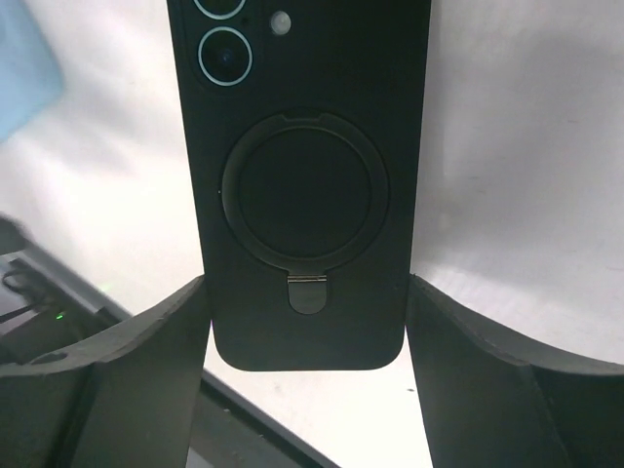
[INFO] distance between the black phone case near (302, 195) and the point at (400, 261): 42mm
[INFO] distance camera to the black phone case near (302, 195): 126mm
[INFO] measured depth of the point at (109, 235): 286mm
[INFO] the point at (403, 114) → the point at (338, 333) length: 83mm
[INFO] depth to the point at (400, 261): 135mm
[INFO] more distant of the point at (73, 334) / the point at (197, 323): the point at (73, 334)
[INFO] the point at (522, 358) vs the point at (403, 114) nearer: the point at (522, 358)
